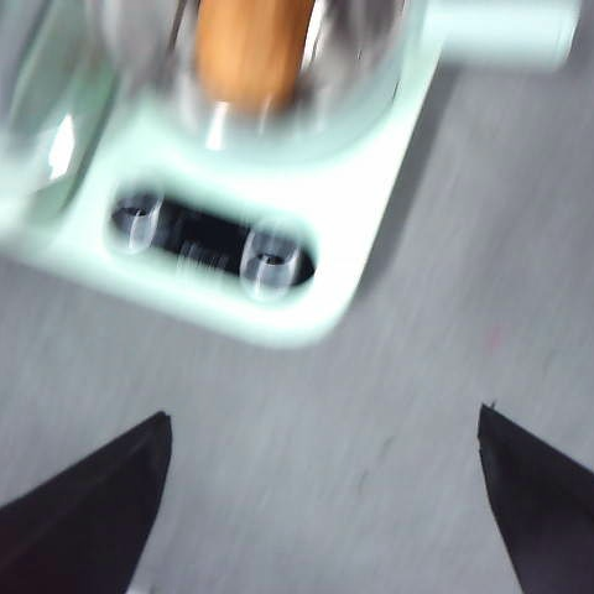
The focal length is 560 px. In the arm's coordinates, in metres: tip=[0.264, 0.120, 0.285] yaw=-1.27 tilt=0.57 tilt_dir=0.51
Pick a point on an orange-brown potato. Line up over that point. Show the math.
Orange-brown potato: at (249, 40)
Where the gripper would land: (370, 408)
Error right in the image ≈ -0.054 m
Error up in the image ≈ 0.179 m
Image right, in the arm's axes = (cos(yaw), sin(yaw)) = (cos(-1.27), sin(-1.27)) = (0.296, -0.955)
Image up, in the arm's axes = (-sin(yaw), cos(yaw)) = (0.955, 0.296)
Move = error right × image right + error up × image up = -0.054 × (0.296, -0.955) + 0.179 × (0.955, 0.296) = (0.155, 0.105) m
Target = tip + move = (0.264, 0.120) + (0.155, 0.105) = (0.419, 0.225) m
Distance to move = √(0.155² + 0.105²) = 0.187 m
Lined up already (within 0.02 m)? 0.187 ≥ 0.02, so no
